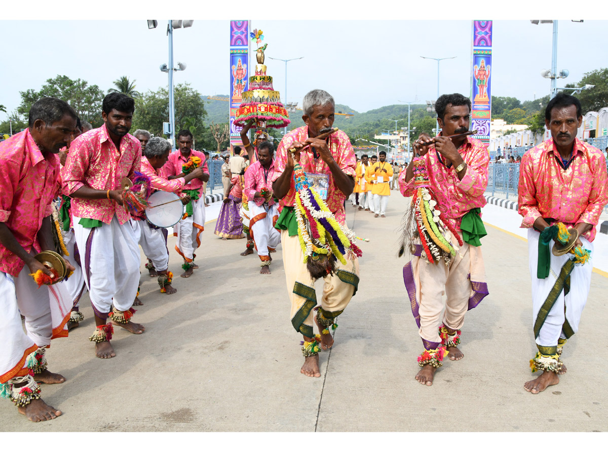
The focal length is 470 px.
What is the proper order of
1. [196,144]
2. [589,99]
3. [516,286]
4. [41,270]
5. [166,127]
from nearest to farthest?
[41,270] → [516,286] → [166,127] → [589,99] → [196,144]

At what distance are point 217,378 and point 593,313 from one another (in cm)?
408

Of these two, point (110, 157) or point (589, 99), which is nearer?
point (110, 157)

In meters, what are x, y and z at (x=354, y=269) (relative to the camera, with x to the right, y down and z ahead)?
(0.42, 0.34, 3.87)

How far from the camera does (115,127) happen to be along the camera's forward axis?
4.12 metres

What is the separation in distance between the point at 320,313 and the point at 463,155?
5.70 ft

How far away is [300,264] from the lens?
12.0 ft

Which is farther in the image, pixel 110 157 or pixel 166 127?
pixel 166 127

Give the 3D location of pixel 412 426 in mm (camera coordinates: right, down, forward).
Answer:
(667, 1221, 2885)

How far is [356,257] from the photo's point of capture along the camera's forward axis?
3.81 metres

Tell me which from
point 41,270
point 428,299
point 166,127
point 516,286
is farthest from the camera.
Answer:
point 166,127

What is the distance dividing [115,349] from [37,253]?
1.34m

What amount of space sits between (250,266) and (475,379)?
4772 mm

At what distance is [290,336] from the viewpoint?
453cm

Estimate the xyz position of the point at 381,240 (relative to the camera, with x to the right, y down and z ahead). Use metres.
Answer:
(1.71, 0.29, 10.38)

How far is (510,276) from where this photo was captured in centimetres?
688

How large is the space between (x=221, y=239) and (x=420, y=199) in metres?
7.41

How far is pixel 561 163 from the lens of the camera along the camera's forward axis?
346 centimetres

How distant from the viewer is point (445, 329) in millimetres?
4008

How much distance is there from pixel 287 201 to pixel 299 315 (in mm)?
910

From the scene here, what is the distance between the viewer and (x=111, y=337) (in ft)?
14.5

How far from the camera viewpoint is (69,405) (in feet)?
10.6

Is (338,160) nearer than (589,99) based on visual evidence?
Yes
